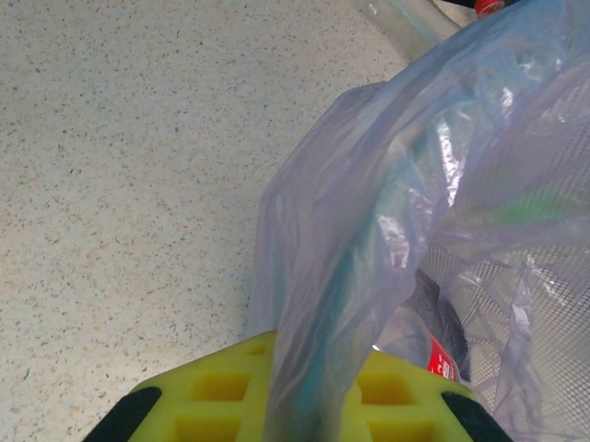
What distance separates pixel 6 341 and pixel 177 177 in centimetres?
18.9

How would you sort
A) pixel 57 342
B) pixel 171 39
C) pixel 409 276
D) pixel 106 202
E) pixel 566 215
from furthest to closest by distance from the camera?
pixel 171 39 > pixel 106 202 > pixel 57 342 > pixel 566 215 > pixel 409 276

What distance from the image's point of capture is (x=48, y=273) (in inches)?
11.73

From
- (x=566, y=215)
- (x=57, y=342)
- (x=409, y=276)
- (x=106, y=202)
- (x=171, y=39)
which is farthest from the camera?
(x=171, y=39)

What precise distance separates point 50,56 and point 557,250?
1.458ft

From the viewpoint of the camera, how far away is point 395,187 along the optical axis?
0.068 meters

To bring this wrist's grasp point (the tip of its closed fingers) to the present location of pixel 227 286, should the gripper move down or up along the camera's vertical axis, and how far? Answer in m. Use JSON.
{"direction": "down", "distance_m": 0.027}

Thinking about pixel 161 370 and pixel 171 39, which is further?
pixel 171 39

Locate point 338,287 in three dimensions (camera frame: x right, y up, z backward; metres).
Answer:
(0.008, -0.012, -0.064)

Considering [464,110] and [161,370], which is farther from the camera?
[161,370]

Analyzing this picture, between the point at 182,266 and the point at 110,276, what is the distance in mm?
60

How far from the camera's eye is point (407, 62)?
445mm

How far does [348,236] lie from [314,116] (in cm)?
34.7

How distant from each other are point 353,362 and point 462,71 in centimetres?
6.4

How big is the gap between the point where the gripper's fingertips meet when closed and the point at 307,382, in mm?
35

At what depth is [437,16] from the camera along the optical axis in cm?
47.4

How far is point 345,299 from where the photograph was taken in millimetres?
63

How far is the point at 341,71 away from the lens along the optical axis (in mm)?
417

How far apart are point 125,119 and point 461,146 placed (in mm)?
346

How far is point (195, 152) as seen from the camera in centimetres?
35.3

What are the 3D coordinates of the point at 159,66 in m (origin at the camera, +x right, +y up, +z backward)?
(-0.138, 0.157, -0.364)

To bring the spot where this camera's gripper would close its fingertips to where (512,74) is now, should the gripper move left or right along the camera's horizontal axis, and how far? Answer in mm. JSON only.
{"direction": "right", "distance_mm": 44}

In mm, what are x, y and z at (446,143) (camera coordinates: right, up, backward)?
(30, 15, -70)

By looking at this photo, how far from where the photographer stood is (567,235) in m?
0.195

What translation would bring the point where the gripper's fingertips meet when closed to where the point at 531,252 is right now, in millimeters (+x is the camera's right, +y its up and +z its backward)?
(143, 15, -124)

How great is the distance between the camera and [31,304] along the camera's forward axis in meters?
0.290
